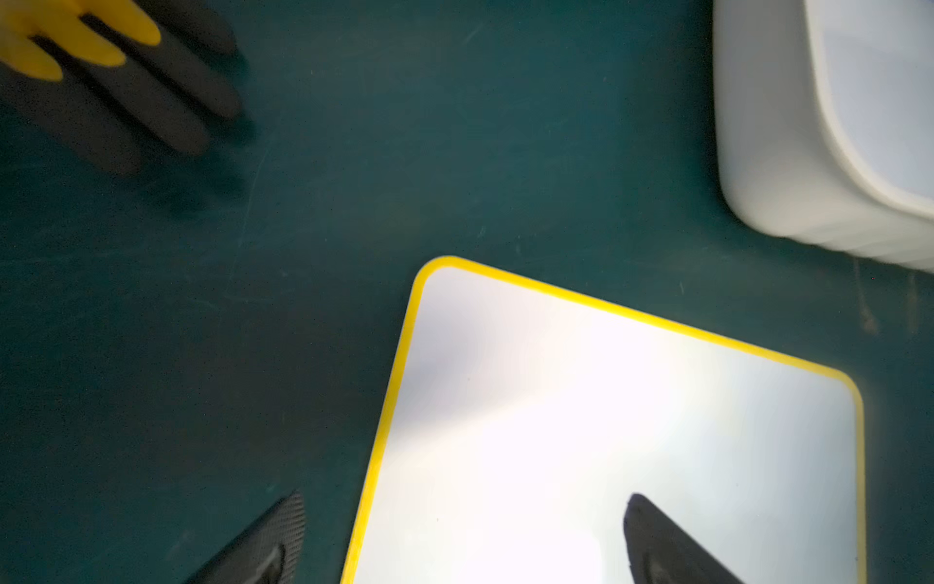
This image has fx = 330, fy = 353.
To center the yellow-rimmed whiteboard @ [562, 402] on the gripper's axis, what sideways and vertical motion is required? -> 5.5 cm to the right / 3.5 cm down
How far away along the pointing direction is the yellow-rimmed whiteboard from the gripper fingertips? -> 7.7 cm
